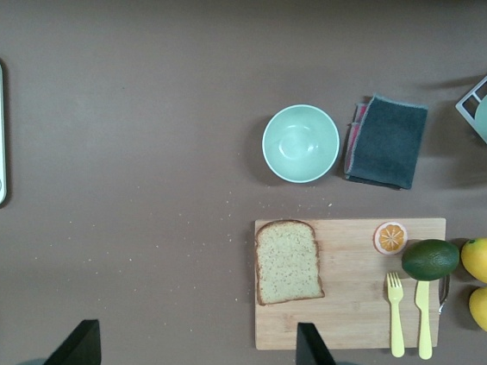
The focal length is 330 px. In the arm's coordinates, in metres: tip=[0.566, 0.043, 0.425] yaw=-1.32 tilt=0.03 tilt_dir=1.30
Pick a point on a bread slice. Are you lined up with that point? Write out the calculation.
Bread slice: at (287, 259)
Spot straight below the gripper: (222, 218)
Error right in the picture: about 0.110 m
Error up in the picture: about -0.067 m
Picture right, in the arm's axes = (cos(yaw), sin(yaw)) = (cos(-1.32), sin(-1.32)) = (0.248, -0.969)
Picture up, in the arm's axes = (-sin(yaw), cos(yaw)) = (0.969, 0.248)
Move = error right * picture right + error up * picture up = 0.110 * (0.248, -0.969) + (-0.067) * (0.969, 0.248) = (-0.038, -0.123) m
Target = tip + move = (0.566, 0.043) + (-0.038, -0.123) = (0.528, -0.080) m
Distance to move = sqrt((-0.038)^2 + (-0.123)^2) = 0.129 m
Lined up (within 0.02 m)? 0.129 >= 0.02, so no
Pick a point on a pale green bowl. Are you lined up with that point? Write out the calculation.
Pale green bowl: at (301, 141)
Spot straight below the gripper: (222, 218)
Error right in the picture: about 0.133 m
Error up in the picture: about 0.129 m
Picture right, in the arm's axes = (cos(yaw), sin(yaw)) = (cos(-1.32), sin(-1.32)) = (0.248, -0.969)
Picture up, in the arm's axes = (-sin(yaw), cos(yaw)) = (0.969, 0.248)
Move = error right * picture right + error up * picture up = 0.133 * (0.248, -0.969) + 0.129 * (0.969, 0.248) = (0.158, -0.097) m
Target = tip + move = (0.566, 0.043) + (0.158, -0.097) = (0.724, -0.054) m
Distance to move = sqrt(0.158^2 + (-0.097)^2) = 0.185 m
Lined up (within 0.02 m)? 0.185 >= 0.02, so no
